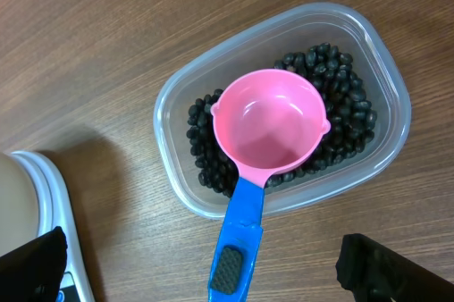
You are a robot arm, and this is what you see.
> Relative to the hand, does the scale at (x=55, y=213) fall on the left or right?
left
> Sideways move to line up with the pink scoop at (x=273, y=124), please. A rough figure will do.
5cm right
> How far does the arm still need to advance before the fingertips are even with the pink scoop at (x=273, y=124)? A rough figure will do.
14cm
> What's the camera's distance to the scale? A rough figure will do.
32cm
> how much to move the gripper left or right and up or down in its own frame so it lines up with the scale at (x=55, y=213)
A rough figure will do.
17cm left / 14cm down
